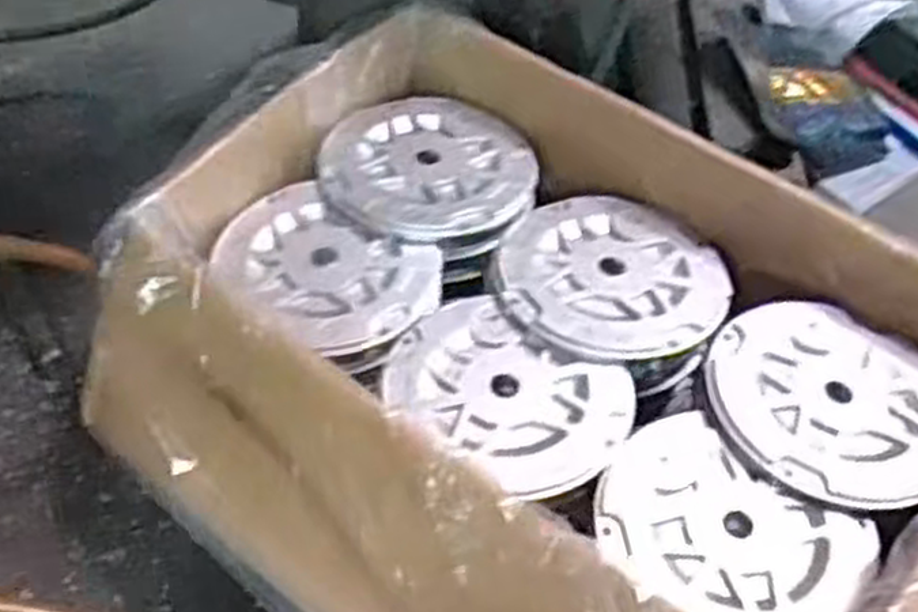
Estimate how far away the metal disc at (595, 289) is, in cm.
62.6
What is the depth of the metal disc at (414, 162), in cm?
67.9
